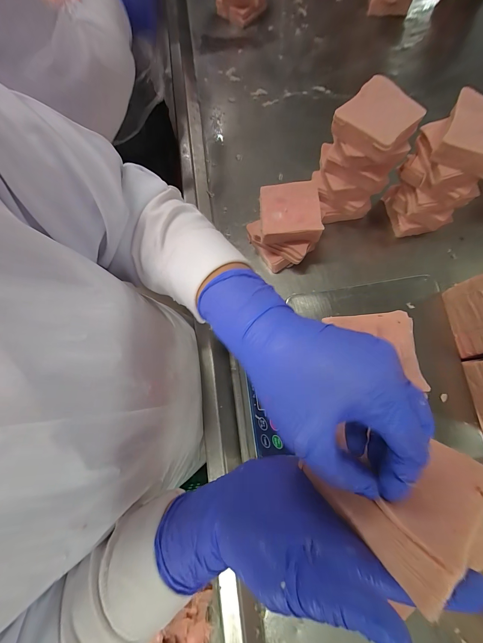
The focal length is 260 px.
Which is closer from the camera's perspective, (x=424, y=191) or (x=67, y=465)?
(x=67, y=465)

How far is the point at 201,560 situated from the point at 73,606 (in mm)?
118

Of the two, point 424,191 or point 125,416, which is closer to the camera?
point 125,416

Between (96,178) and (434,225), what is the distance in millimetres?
515

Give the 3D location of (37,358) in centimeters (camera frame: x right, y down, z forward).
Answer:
(-12.1, 2.2, 15.3)

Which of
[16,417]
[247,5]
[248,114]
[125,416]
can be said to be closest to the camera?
[16,417]

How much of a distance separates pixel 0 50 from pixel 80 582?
42.8cm

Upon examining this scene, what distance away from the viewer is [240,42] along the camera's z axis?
2.210ft

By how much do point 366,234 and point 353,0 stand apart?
68.2 centimetres

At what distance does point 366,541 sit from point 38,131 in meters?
0.326

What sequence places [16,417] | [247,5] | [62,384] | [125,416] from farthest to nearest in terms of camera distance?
1. [247,5]
2. [125,416]
3. [62,384]
4. [16,417]

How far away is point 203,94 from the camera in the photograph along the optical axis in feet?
2.007

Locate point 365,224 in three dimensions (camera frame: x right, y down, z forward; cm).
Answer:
(24.7, -19.3, 51.6)

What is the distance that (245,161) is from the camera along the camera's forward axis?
55.6cm

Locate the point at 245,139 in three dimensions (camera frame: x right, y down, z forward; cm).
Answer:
(1.0, -39.5, 56.0)

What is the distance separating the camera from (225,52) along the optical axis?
2.115ft

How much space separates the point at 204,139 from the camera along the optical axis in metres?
0.576

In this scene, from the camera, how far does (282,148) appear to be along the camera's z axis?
0.544 metres

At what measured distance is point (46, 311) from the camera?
6.35 inches

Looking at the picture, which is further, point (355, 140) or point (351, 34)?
point (351, 34)

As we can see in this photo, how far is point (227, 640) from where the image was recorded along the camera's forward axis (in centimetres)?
34.7

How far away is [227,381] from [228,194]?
43.0 cm

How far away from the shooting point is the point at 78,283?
0.592 feet
